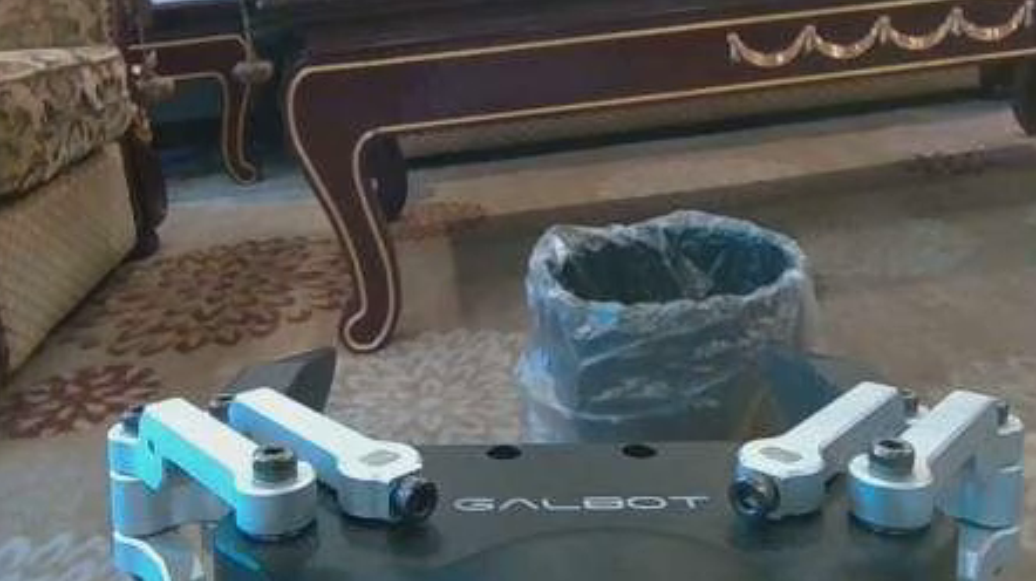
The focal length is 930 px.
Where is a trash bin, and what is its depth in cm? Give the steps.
Pixel: (657, 315)
Endpoints: (533, 326), (809, 326)
Apparent span = 809 - 533 = 276 px
Real span ~ 21.1 cm
Depth = focal length * real span / apparent span = 930 * 21.1 / 276 = 71.1 cm
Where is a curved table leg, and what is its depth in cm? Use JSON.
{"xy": [1032, 94], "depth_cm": 212.2}
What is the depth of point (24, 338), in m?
1.295
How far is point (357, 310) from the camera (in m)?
1.310
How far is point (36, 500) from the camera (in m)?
1.007
